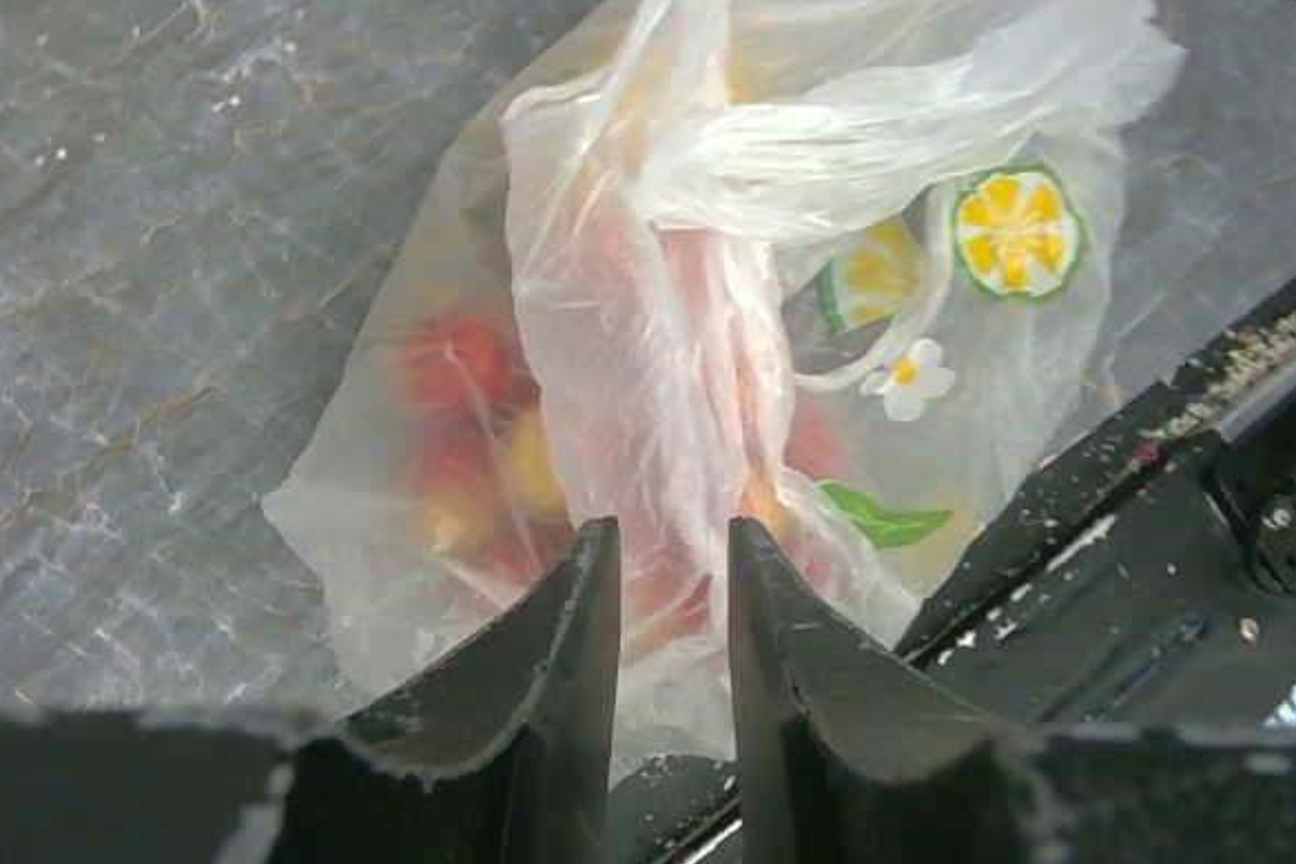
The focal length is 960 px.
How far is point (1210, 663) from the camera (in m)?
0.413
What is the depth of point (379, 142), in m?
0.368
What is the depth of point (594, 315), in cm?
22.8
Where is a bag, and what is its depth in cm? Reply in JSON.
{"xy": [674, 348], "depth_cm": 23.3}
